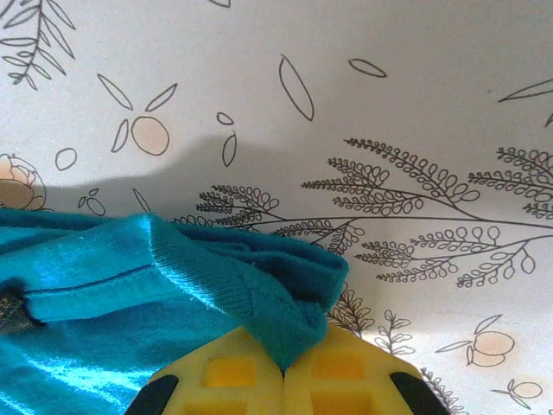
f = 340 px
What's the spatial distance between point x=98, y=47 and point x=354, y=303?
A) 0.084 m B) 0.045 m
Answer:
A
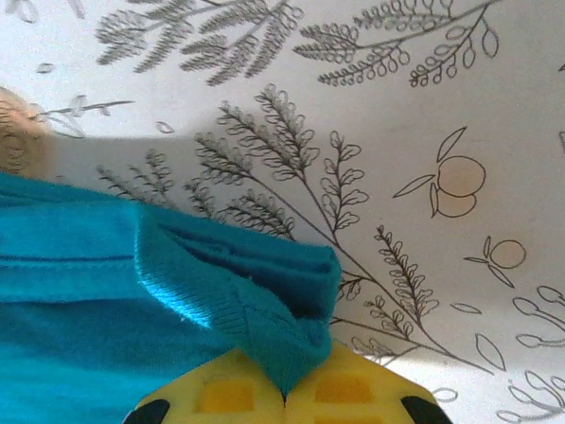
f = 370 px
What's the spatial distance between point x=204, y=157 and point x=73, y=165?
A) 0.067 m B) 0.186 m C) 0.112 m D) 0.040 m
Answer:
D
